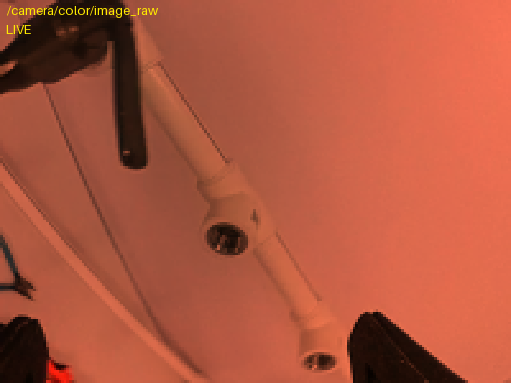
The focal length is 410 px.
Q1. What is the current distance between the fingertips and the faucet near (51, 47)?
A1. 116 millimetres

